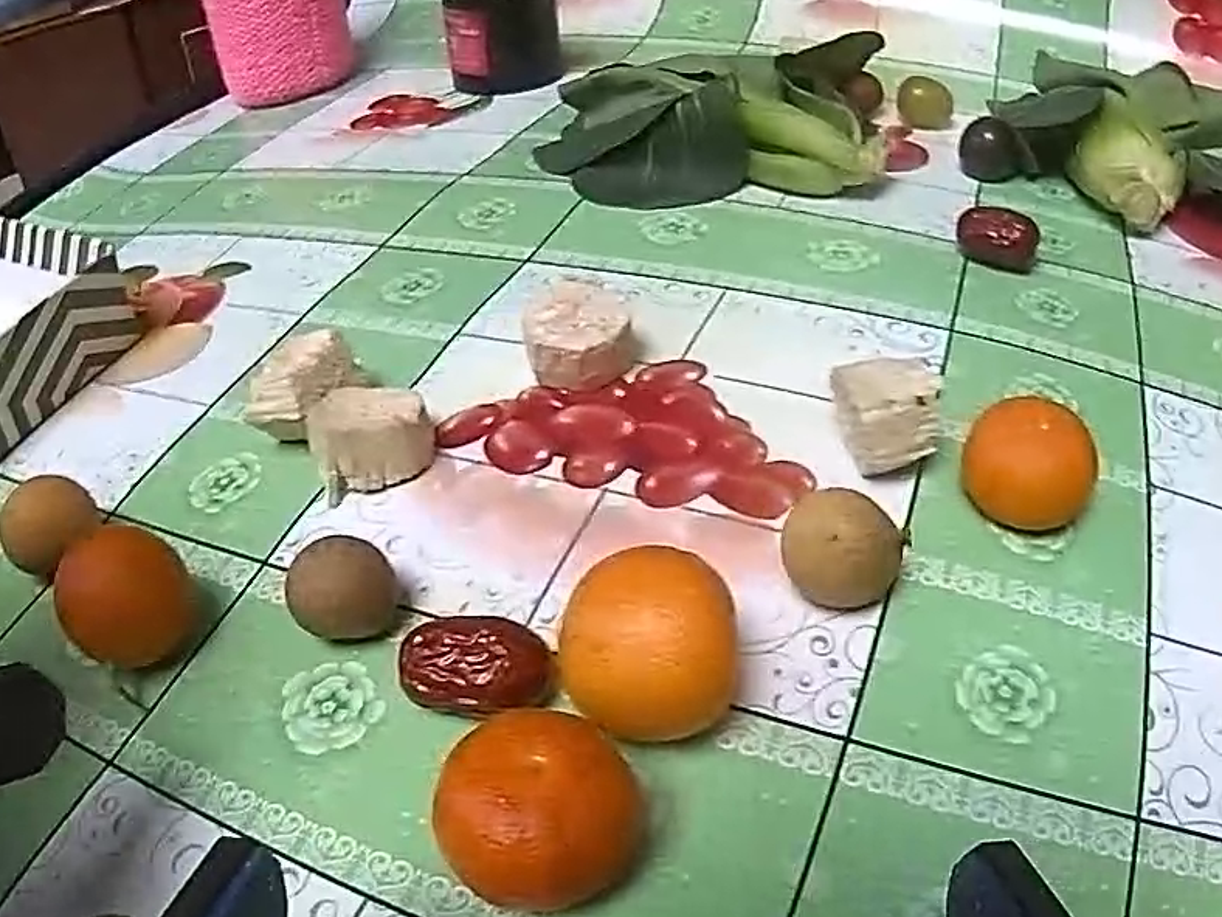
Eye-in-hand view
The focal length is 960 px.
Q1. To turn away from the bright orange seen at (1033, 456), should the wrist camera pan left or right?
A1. Left.

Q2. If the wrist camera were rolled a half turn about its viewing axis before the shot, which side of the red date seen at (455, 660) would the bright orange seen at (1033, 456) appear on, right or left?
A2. Left.

